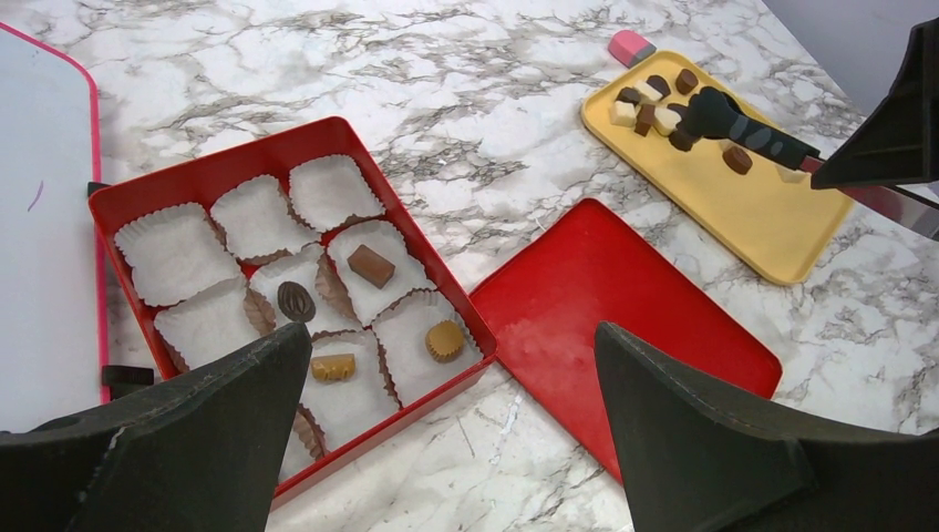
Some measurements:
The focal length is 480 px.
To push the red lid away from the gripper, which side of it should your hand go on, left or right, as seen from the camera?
left

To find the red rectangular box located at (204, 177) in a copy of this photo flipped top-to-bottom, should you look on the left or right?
left

